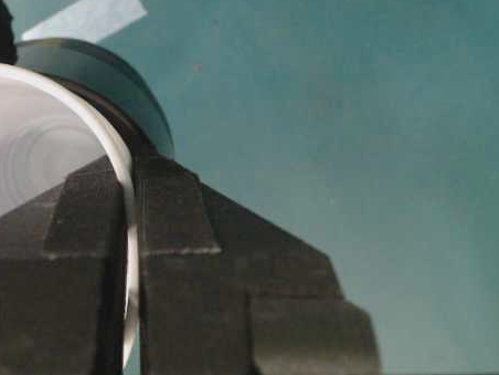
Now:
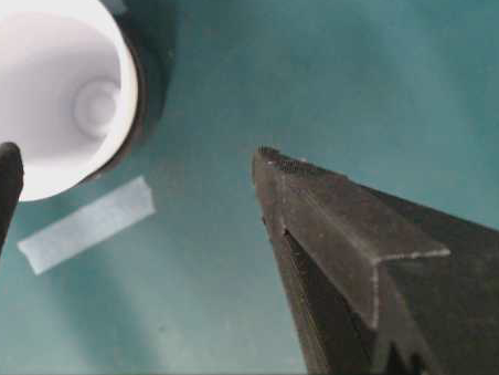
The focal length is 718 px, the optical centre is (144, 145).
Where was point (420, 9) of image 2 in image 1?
out of view
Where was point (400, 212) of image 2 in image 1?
on the gripper
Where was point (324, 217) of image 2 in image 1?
on the gripper
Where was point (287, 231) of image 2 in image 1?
on the gripper
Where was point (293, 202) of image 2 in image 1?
on the gripper
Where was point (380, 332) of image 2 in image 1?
on the gripper
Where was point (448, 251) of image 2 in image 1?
on the gripper
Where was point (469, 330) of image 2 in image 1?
on the gripper
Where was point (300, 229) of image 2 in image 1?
on the gripper
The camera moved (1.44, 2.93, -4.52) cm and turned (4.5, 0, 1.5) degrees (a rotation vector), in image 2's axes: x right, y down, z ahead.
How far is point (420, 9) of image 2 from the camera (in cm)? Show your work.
Same point in image 1: out of view, so can't triangulate
Depth ~ 29.2 cm
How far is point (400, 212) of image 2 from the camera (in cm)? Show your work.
Same point in image 1: it moves with the camera, so can't triangulate
Depth ~ 10.3 cm
